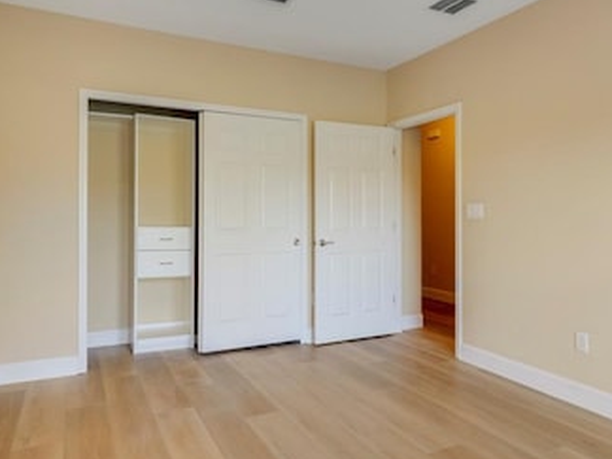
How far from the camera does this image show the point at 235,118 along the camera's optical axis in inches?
162

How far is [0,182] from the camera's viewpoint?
3.40 metres

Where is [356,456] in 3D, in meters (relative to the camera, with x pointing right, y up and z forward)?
(0.26, -1.14, 2.32)

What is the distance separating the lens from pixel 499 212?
11.5ft

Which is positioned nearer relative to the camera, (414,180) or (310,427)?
(310,427)

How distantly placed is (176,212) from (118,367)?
1.49 meters

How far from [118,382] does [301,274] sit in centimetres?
180

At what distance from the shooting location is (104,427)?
2.69 metres

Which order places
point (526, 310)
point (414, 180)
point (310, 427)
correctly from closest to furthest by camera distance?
1. point (310, 427)
2. point (526, 310)
3. point (414, 180)

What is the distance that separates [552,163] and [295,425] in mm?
2408

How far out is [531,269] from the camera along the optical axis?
3227 millimetres

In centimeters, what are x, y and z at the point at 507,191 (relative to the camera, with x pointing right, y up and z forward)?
(156, 29, 342)

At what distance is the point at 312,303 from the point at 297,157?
4.65 feet

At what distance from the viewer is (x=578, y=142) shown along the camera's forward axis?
9.46ft

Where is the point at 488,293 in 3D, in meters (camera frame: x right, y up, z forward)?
(1.47, -0.51, 3.59)

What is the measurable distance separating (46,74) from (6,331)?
6.30 ft

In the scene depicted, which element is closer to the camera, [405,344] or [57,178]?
[57,178]

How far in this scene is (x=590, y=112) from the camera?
2805 millimetres

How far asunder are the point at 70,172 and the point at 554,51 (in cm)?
363

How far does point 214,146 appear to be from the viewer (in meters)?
4.03

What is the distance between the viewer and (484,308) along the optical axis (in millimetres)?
3617

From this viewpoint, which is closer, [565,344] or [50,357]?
[565,344]

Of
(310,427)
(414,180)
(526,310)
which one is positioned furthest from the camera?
(414,180)
